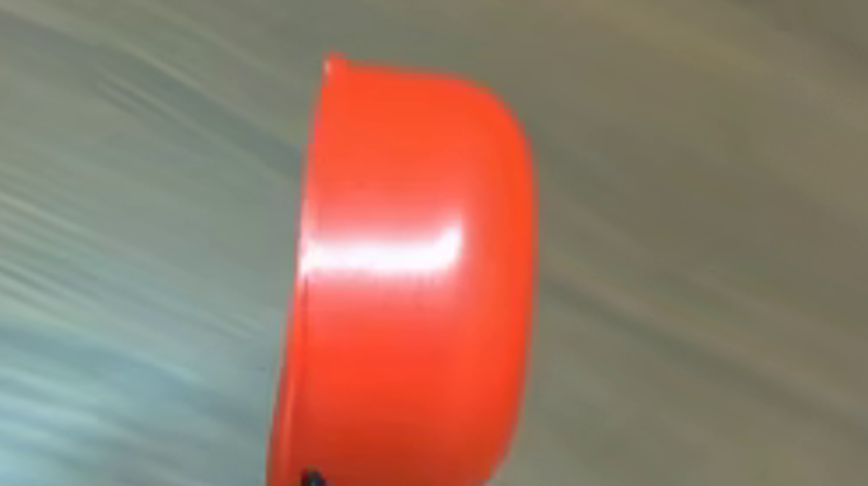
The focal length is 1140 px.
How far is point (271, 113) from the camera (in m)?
0.411
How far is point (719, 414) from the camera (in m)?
0.415
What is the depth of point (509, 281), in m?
0.130
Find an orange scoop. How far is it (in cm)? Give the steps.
Location: (411, 295)
Opposite edges: (294, 288), (526, 318)
Size in pixels = √((526 - 294)² + (318 - 288)²) = 234 px
Real size ≈ 2.7 cm
Distance from the camera = focal length · real size / size in pixels = 1140 · 2.7 / 234 = 13.2 cm
